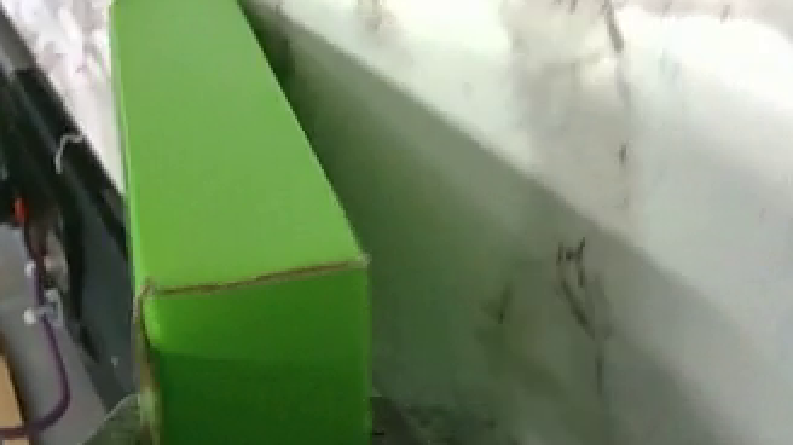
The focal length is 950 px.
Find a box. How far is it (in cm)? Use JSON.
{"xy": [242, 250], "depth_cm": 10.9}
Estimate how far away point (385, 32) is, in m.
0.157
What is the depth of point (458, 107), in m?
0.145
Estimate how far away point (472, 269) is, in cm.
15.3
